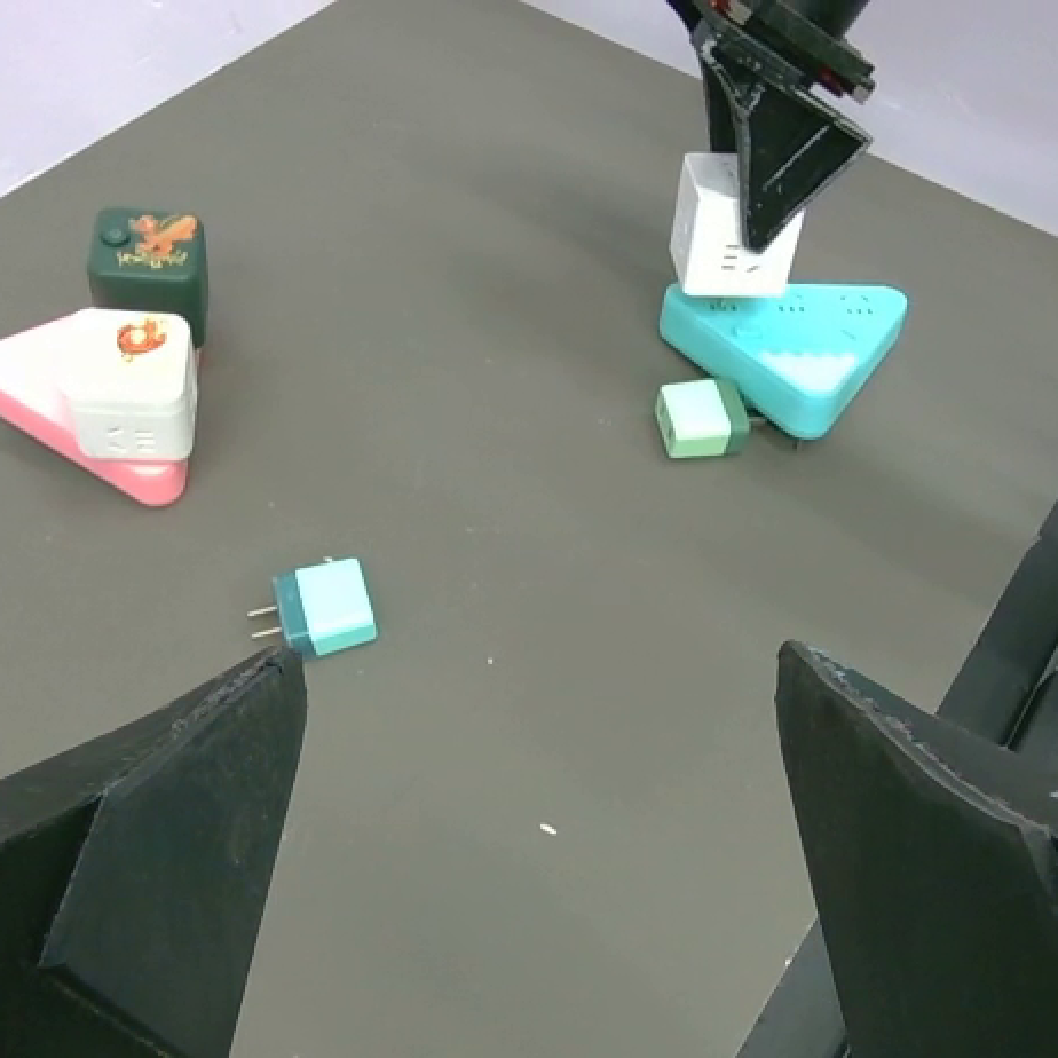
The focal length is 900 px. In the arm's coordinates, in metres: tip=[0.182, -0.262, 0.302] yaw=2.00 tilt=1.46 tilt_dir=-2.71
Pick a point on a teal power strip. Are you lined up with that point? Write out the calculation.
Teal power strip: at (823, 344)
Where the gripper would land if lowered vertically: (533, 960)
Error right in the picture ~ 0.166 m
Error up in the picture ~ 0.324 m
Picture right, in the arm's axes = (cos(yaw), sin(yaw)) = (cos(2.00), sin(2.00)) = (-0.416, 0.909)
Picture up, in the arm's axes = (-sin(yaw), cos(yaw)) = (-0.909, -0.416)
Move = error right * picture right + error up * picture up = 0.166 * (-0.416, 0.909) + 0.324 * (-0.909, -0.416) = (-0.364, 0.016) m
New position = tip + move = (0.182, -0.262) + (-0.364, 0.016) = (-0.182, -0.246) m
Distance to move = sqrt((-0.364)**2 + 0.016**2) = 0.364 m
Lined up (within 0.02 m)? 0.364 >= 0.02, so no
